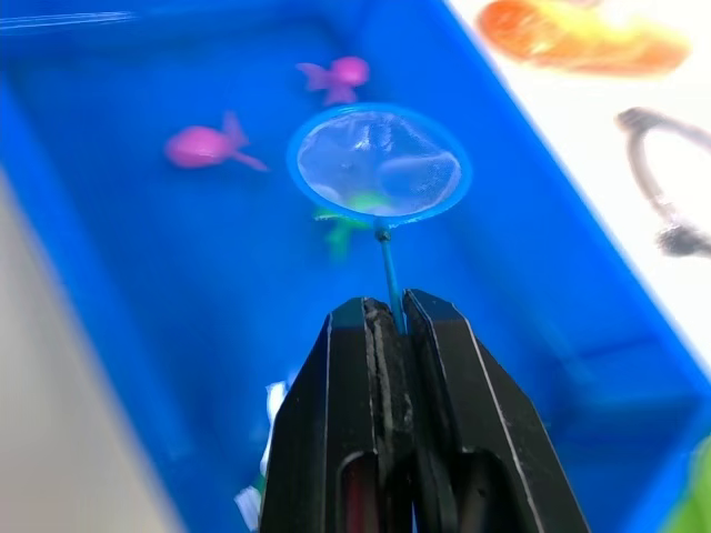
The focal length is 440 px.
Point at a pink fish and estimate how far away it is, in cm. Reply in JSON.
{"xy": [349, 72], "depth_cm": 24.0}
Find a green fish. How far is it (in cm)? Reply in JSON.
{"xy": [363, 202], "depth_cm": 17.3}
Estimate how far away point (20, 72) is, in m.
0.175
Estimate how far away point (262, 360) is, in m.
0.171
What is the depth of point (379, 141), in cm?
18.7
